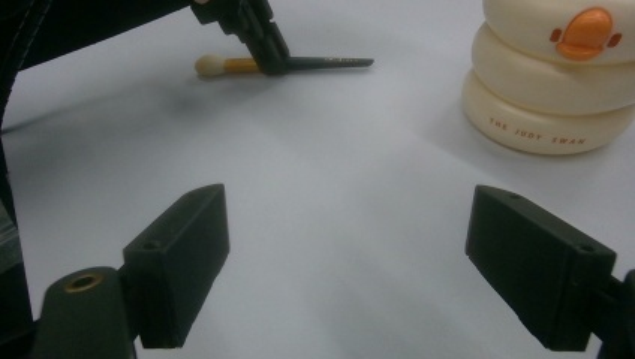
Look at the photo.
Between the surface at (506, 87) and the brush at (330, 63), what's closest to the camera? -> The surface at (506, 87)
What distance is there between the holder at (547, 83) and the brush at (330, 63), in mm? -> Approx. 185 millimeters
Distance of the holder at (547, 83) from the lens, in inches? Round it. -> Approx. 7 inches
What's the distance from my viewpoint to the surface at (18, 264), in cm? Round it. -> Approx. 21 centimeters
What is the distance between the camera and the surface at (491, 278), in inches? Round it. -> Approx. 4 inches
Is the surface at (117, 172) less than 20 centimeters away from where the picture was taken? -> No
